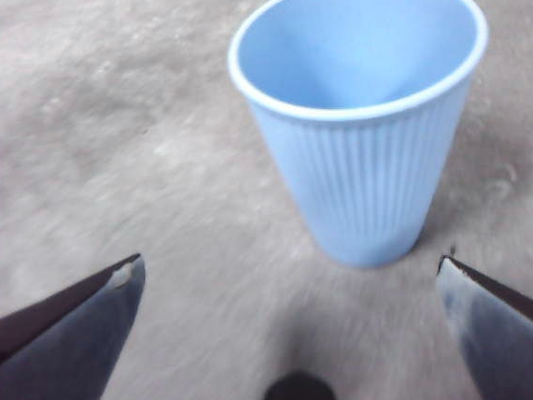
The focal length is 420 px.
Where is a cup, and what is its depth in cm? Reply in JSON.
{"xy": [353, 67], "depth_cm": 18.3}
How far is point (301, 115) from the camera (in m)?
0.122
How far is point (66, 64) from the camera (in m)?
0.381
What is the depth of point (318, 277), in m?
0.202
